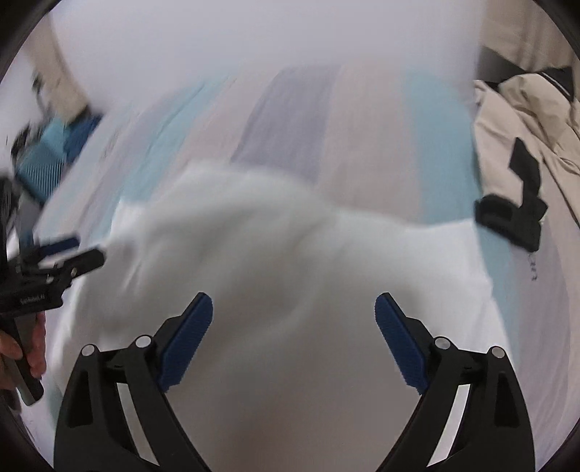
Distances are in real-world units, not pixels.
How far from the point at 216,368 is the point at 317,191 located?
232mm

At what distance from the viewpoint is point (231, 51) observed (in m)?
0.464

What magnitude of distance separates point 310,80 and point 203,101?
0.277m

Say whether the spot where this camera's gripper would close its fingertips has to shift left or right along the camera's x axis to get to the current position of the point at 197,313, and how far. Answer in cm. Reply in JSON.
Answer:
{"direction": "left", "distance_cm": 4.8}

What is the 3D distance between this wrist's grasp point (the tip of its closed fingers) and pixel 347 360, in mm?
89

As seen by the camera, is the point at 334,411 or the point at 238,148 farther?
the point at 238,148

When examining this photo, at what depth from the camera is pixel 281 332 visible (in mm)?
181

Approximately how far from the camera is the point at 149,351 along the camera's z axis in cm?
6.1

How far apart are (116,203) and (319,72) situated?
21.10 inches

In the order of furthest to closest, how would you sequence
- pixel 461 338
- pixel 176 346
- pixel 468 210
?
pixel 468 210, pixel 461 338, pixel 176 346

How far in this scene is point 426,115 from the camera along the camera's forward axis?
309 millimetres

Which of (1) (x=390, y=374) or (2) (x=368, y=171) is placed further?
(2) (x=368, y=171)

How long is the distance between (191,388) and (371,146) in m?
0.380

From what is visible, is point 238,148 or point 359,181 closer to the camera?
point 359,181

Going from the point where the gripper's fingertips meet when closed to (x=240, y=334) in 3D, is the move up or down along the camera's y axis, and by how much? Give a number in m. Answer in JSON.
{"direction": "down", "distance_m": 0.053}

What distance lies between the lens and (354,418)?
136 mm

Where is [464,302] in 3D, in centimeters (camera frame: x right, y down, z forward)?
(16.3, 6.4, 16.1)

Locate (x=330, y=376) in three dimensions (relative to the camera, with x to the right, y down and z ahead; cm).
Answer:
(3.0, 11.9, 16.0)

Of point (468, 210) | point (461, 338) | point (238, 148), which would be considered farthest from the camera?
point (238, 148)

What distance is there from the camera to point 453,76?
1.198 ft

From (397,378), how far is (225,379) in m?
0.154

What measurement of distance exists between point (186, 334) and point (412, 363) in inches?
3.72

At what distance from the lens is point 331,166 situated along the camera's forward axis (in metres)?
0.293

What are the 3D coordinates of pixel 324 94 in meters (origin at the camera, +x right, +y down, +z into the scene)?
(0.057, -0.276, 0.367)

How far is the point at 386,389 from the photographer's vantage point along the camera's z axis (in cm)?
14.5

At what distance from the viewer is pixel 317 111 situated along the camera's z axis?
34.7cm

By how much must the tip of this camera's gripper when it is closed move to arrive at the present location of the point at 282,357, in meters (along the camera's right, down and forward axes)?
(-0.012, 0.068, 0.042)
